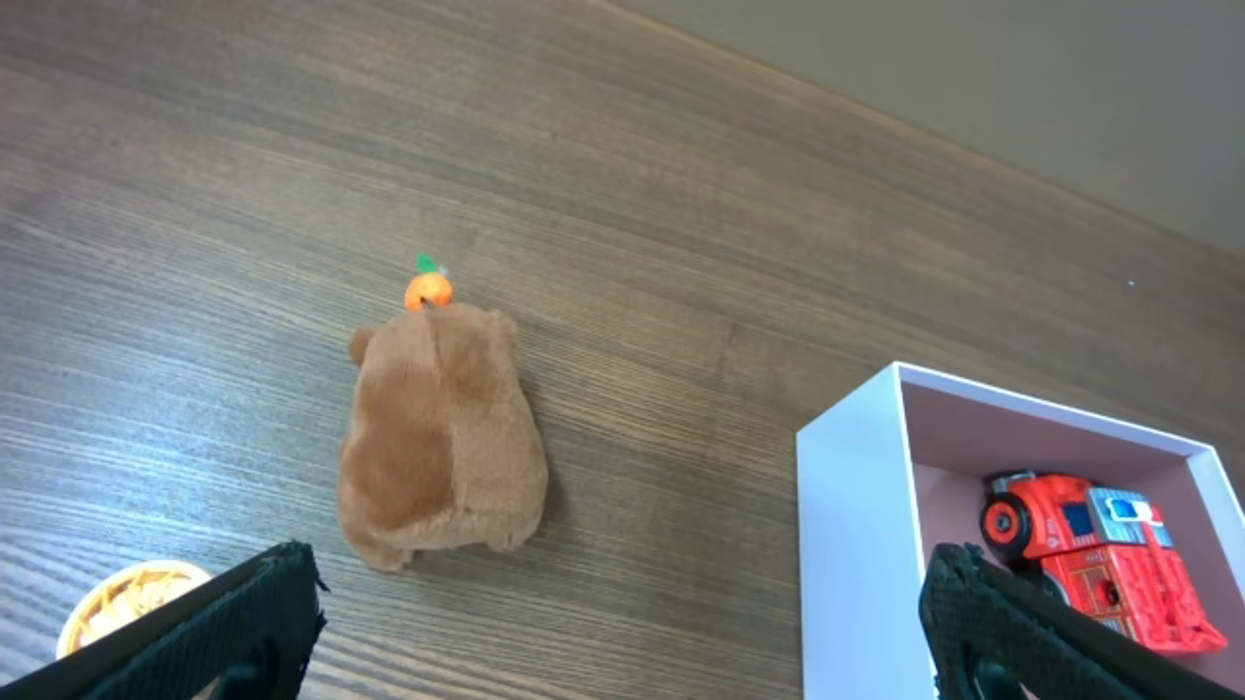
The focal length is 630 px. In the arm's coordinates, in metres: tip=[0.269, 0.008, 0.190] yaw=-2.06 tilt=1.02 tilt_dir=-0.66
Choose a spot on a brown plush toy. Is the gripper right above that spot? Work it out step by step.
Brown plush toy: at (442, 483)
Where the gripper would land: (490, 669)
Gap right in the image ≈ -0.030 m
Gap up in the image ≈ 0.052 m
Image right, in the arm's axes = (cos(yaw), sin(yaw)) = (cos(-2.06), sin(-2.06)) = (-0.470, -0.883)
Image up, in the arm's axes = (-sin(yaw), cos(yaw)) = (0.883, -0.470)
Move = gap right · image right + gap up · image up = -0.030 · (-0.470, -0.883) + 0.052 · (0.883, -0.470) = (0.060, 0.002) m
New position = tip + move = (0.269, 0.008) + (0.060, 0.002) = (0.329, 0.010) m
Distance to move = √(0.060² + 0.002²) = 0.060 m
Lined up (within 0.02 m)? 0.060 ≥ 0.02, so no
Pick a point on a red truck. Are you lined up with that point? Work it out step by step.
Red truck: at (1074, 533)
Where the gripper would land: (490, 669)
Gap right in the image ≈ 0.282 m
Gap up in the image ≈ 0.065 m
Image right, in the arm's axes = (cos(yaw), sin(yaw)) = (cos(-2.06), sin(-2.06)) = (-0.470, -0.883)
Image up, in the arm's axes = (-sin(yaw), cos(yaw)) = (0.883, -0.470)
Move = gap right · image right + gap up · image up = 0.282 · (-0.470, -0.883) + 0.065 · (0.883, -0.470) = (-0.075, -0.280) m
New position = tip + move = (0.269, 0.008) + (-0.075, -0.280) = (0.194, -0.272) m
Distance to move = √((-0.075)² + (-0.280)²) = 0.290 m
Lined up (within 0.02 m)? 0.290 ≥ 0.02, so no
